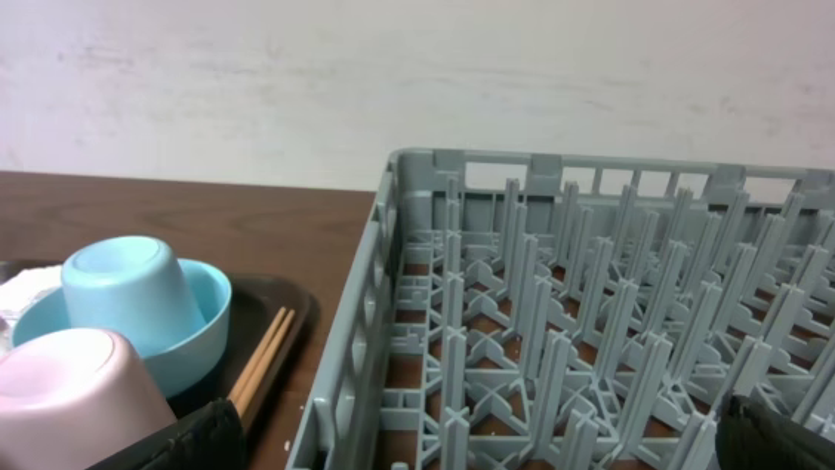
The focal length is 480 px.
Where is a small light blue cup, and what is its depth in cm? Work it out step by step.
Location: (126, 291)
Opposite edges: (100, 241), (152, 353)
Size in the image = √((152 - 100)² + (353 - 241)²) = 123 px
Actual size ≈ 7.5 cm
Distance = focal length · actual size / size in the image = 480 · 7.5 / 123 = 29.3 cm
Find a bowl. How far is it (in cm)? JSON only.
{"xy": [182, 363], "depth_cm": 28.7}
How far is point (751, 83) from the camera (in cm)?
53.4
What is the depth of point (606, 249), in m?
0.342
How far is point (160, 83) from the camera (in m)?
0.546
